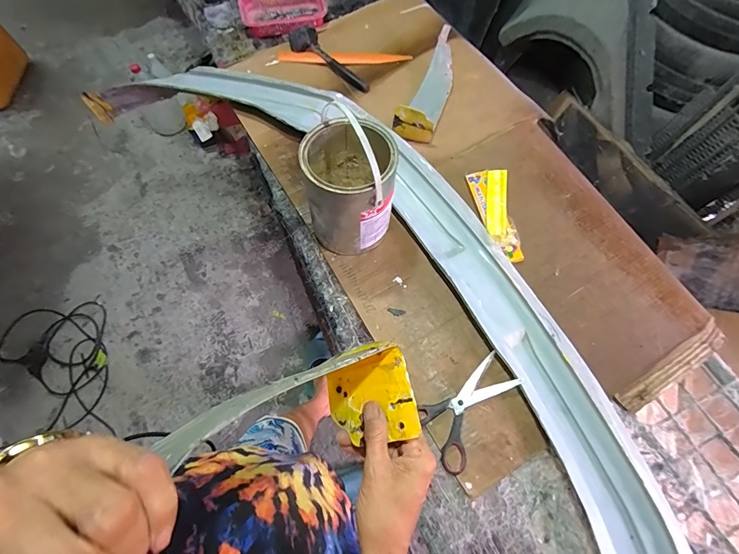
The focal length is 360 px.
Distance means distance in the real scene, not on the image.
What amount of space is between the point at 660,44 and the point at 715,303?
975mm

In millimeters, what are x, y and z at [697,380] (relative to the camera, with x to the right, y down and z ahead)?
(578, 183, 640)

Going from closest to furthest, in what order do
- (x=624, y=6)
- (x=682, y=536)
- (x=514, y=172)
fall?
(x=682, y=536)
(x=514, y=172)
(x=624, y=6)

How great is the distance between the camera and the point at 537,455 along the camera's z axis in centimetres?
59.4

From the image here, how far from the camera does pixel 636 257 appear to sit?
73.3 cm

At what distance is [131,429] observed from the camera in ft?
4.24

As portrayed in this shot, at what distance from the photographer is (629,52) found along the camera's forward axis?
1365mm

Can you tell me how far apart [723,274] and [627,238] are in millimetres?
840

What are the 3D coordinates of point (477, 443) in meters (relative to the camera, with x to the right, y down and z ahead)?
(0.177, 0.274, 0.596)

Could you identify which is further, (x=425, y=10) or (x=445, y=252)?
(x=425, y=10)

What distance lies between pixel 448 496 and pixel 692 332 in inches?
21.05

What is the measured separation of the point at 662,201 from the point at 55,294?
2388mm

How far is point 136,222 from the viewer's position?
5.319 feet

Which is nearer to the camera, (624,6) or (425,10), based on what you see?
(425,10)

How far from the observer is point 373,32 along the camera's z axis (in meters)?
1.01

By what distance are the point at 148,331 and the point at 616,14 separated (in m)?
2.17

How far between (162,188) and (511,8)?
187.6 cm

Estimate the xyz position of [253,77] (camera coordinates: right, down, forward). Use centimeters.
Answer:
(-29.6, -50.7, 92.2)

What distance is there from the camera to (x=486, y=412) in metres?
0.61

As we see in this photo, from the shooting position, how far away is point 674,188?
4.530 ft

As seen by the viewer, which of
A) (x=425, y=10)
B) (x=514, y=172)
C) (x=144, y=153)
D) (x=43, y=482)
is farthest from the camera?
(x=144, y=153)

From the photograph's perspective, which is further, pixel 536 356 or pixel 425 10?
pixel 425 10

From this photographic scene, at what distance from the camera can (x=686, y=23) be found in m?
1.26
